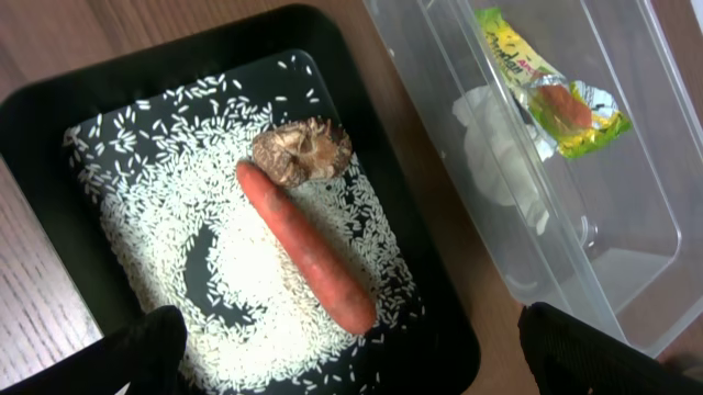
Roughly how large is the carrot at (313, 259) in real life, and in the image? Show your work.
True size ≈ 13.5 cm
Edge pixels: (240, 163), (367, 329)
Apparent size = √((367 - 240)² + (329 - 163)²) = 209 px
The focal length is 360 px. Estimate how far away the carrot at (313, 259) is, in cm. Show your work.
Depth = focal length × true size / apparent size = 360 × 13.5 / 209 = 23.3 cm
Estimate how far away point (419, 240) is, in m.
0.25
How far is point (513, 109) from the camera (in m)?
0.18
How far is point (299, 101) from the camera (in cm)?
24.9
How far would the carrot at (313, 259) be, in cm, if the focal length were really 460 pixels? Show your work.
Depth = focal length × true size / apparent size = 460 × 13.5 / 209 = 29.7 cm
